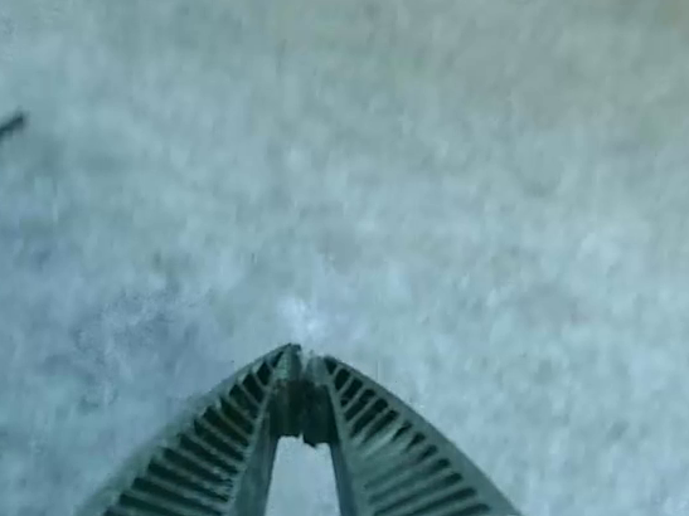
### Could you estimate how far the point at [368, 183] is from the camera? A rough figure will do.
21 centimetres

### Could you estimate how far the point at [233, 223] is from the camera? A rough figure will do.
20 centimetres

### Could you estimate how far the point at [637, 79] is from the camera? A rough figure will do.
28 centimetres

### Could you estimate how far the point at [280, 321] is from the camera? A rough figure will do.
18 centimetres

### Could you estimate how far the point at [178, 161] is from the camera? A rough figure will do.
20 centimetres

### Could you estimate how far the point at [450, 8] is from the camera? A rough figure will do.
28 centimetres

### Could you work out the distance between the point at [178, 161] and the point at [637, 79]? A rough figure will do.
22 centimetres

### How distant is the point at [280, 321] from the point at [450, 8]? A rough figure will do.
19 centimetres

